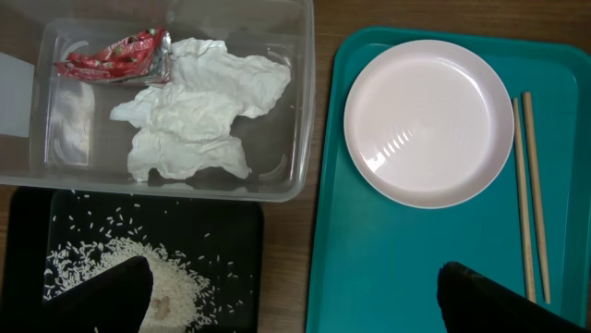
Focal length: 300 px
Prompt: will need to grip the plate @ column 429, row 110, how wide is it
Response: 18.7 cm

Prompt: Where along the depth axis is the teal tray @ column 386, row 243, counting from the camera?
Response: 34.7 cm

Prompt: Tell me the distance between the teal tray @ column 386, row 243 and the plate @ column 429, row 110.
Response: 16.2 cm

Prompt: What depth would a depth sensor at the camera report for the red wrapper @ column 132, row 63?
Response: 31.8 cm

